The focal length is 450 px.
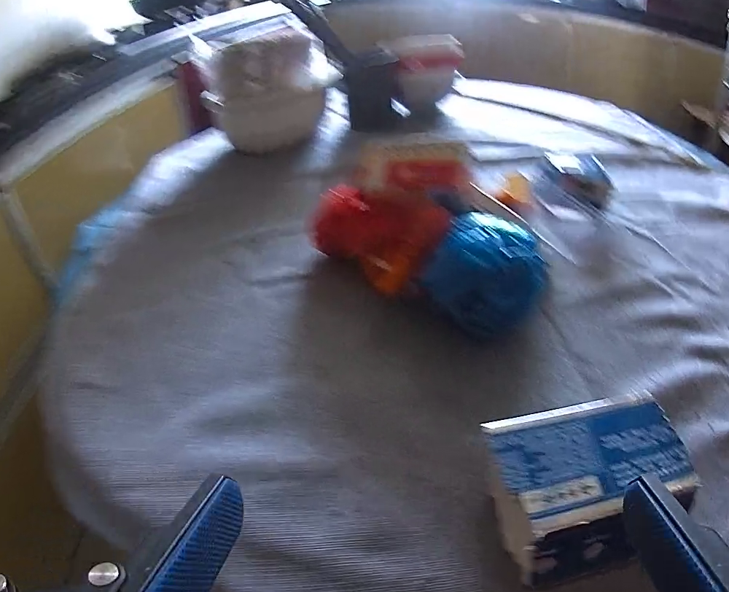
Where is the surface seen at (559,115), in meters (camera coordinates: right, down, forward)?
(0.292, -0.292, 0.615)

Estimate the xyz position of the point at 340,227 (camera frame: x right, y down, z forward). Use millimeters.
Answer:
(-18, -50, 326)

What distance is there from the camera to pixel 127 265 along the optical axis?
15.49 inches

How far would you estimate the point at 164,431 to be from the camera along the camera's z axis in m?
0.245

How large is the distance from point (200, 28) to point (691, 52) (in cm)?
160.4

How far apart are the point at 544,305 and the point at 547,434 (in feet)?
0.450

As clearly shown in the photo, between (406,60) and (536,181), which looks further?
(406,60)

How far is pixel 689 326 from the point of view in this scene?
263 mm

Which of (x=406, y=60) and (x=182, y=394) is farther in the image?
(x=406, y=60)

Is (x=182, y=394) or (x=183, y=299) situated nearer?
(x=182, y=394)

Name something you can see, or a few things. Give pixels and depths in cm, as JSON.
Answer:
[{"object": "blue-and-white carton", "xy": [585, 477], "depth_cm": 15.7}, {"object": "crumpled blue bag", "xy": [486, 273], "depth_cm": 24.9}, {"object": "red-and-white carton", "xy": [413, 168], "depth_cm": 31.3}, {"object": "crumpled red bag", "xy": [359, 226], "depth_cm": 32.2}, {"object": "round tabletop", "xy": [300, 375], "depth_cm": 26.9}]

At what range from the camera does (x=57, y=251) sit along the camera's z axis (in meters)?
0.521

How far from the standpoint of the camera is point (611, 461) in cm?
16.1

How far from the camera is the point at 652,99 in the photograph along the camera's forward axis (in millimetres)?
1315

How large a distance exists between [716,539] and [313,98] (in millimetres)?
583

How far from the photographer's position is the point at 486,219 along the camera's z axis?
27.4 cm

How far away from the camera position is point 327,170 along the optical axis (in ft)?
1.615

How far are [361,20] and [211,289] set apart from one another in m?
1.498
